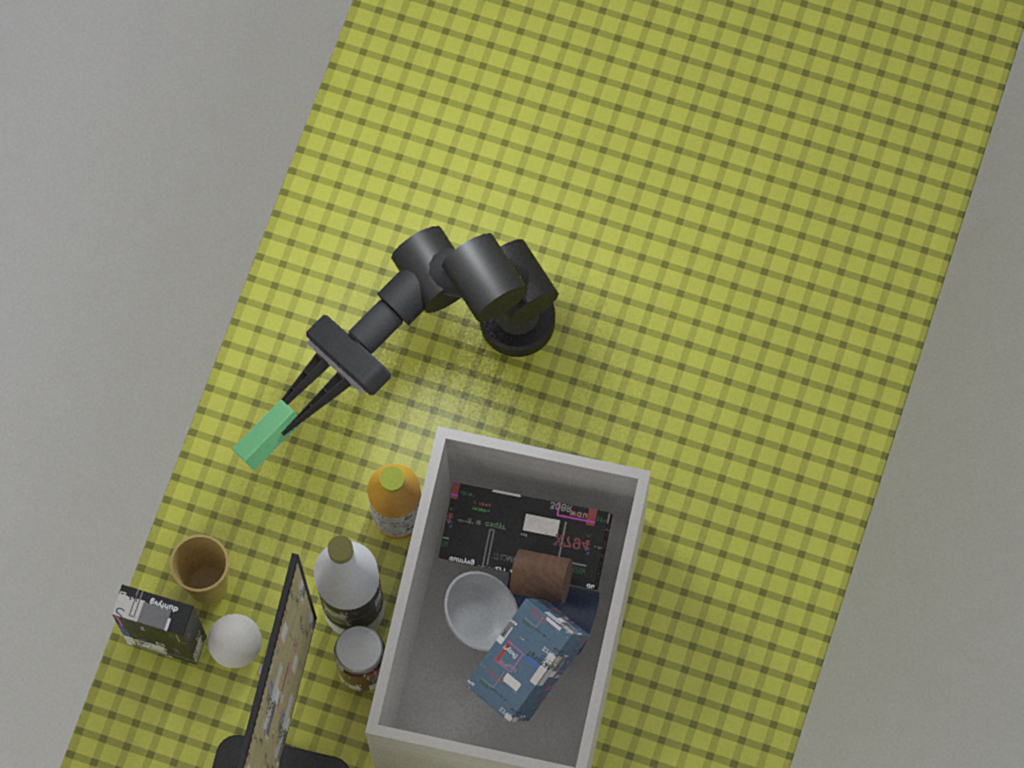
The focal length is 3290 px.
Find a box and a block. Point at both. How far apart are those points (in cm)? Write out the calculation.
Box: pixel (527, 660), depth ≈ 388.4 cm
Block: pixel (265, 436), depth ≈ 399.9 cm
Difference across the image ≈ 41.2 cm
Depth difference = 399.9 - 388.4 = 11.5 cm
Total distance = √(difference across the image² + depth difference²) = √(41.2² + 11.5²) = 42.8 cm
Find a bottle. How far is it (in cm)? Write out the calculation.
Position in the image: (349, 585)
Edges: (318, 590), (378, 578)
Size in pixels = √((378 - 318)² + (590 - 578)²) = 61 px
True size ≈ 7.3 cm
Distance from the camera = focal length · true size / size in pixels = 3290 · 7.3 / 61 = 393.7 cm
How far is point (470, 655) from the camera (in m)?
4.074
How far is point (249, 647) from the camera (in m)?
4.025
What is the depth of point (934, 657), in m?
4.840
